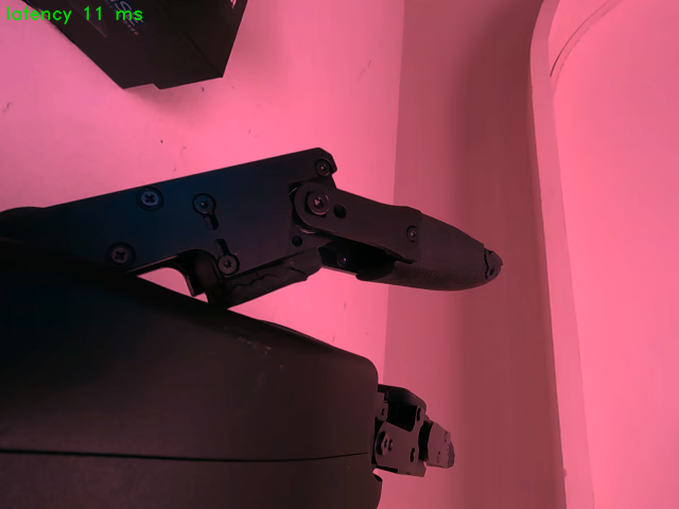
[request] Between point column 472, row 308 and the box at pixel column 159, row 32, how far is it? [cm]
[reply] 60.8 centimeters
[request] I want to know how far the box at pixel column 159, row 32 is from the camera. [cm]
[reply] About 16.8 centimeters.
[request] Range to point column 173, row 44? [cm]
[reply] It's about 17.3 centimeters away.
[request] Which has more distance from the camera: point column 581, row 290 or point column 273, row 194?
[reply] It would be point column 581, row 290.
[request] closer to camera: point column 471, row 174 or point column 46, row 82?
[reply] Point column 46, row 82, it seems.
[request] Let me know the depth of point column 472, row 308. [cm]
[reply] About 67.8 centimeters.
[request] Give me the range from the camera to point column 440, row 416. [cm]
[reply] That's 63.8 centimeters.
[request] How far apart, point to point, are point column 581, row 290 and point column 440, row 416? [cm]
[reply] ~29.9 centimeters
